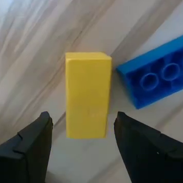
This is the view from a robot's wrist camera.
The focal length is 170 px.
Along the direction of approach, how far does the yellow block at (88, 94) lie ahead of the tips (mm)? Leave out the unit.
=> 7
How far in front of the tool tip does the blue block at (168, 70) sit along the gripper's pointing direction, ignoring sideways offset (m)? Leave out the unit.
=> 0.015
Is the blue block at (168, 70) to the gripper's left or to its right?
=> right
